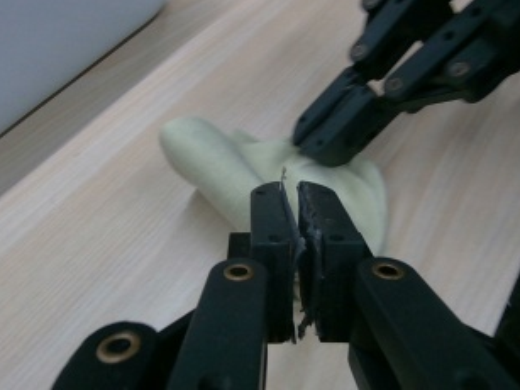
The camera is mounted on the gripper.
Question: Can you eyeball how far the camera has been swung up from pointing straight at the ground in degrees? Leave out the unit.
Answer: 28

